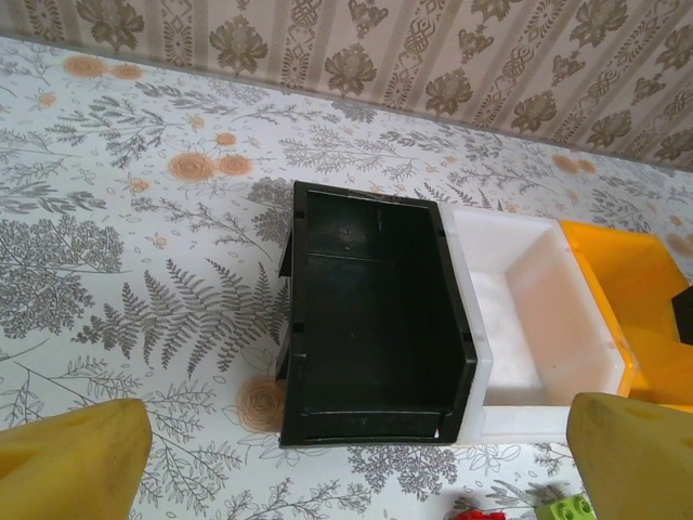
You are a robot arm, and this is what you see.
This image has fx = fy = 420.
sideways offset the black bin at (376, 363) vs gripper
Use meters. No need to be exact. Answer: Lining my fingers up with the black bin at (376, 363) takes a sideways move of 0.02 meters right.
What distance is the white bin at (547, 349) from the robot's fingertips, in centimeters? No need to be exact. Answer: Distance from the claw tips to the white bin at (547, 349) is estimated at 32 centimeters.
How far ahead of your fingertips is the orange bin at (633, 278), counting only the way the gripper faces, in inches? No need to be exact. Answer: Measured along the approach axis, the fingertips are short of the orange bin at (633, 278) by 12 inches.
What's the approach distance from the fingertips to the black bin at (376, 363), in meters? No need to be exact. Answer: Only counting the approach direction, the black bin at (376, 363) is forward of the fingertip plane by 0.20 meters.
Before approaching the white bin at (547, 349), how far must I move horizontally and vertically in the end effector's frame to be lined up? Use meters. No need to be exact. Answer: In the end effector's frame, pointing the fingers straight at the white bin at (547, 349) calls for a shift of 0.17 meters right and 0.16 meters down.
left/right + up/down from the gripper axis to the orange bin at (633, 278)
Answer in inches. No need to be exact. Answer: In the tool frame, pointing the fingers straight at the orange bin at (633, 278) calls for a shift of 11 inches right and 5 inches down.
